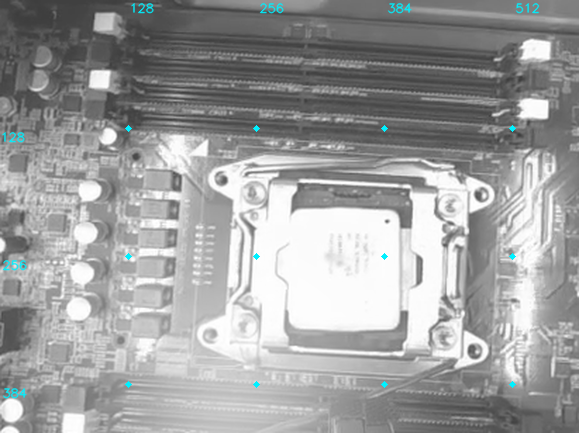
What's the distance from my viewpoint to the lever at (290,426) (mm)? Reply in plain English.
From the lens, the lever at (290,426) is about 196 mm away.

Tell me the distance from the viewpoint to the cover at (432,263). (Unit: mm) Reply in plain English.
Measured from the camera, the cover at (432,263) is 193 mm away.

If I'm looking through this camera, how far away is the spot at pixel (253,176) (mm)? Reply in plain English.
Measured from the camera, the spot at pixel (253,176) is 201 mm away.

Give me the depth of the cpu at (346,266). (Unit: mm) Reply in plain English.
The distance between the lens and the cpu at (346,266) is 193 mm.

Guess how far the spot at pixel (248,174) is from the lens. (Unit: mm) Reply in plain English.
The depth at the spot at pixel (248,174) is 201 mm.

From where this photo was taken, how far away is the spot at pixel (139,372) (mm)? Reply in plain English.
The depth at the spot at pixel (139,372) is 204 mm.

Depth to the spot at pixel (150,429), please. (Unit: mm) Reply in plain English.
Looking through the camera, the spot at pixel (150,429) is about 199 mm away.

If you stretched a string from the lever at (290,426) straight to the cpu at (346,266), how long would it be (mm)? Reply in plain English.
The actual distance between the lever at (290,426) and the cpu at (346,266) is close to 58 mm.

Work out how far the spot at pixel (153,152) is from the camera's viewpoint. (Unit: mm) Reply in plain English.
Looking through the camera, the spot at pixel (153,152) is about 205 mm away.

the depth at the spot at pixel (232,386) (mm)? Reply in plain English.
The spot at pixel (232,386) is at a depth of 200 mm.

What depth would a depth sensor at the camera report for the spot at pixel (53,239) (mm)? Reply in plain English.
Relative to the camera, the spot at pixel (53,239) sits at a depth of 206 mm.

